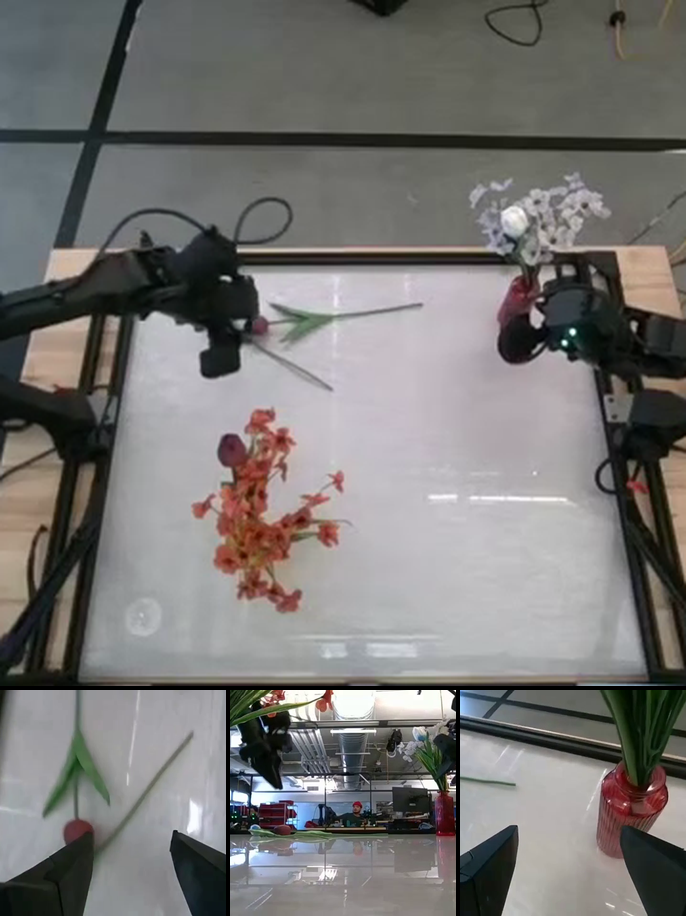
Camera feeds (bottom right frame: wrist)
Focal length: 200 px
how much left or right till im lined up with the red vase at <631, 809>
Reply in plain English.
Probably 45 mm right.

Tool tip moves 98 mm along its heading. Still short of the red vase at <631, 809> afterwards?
No

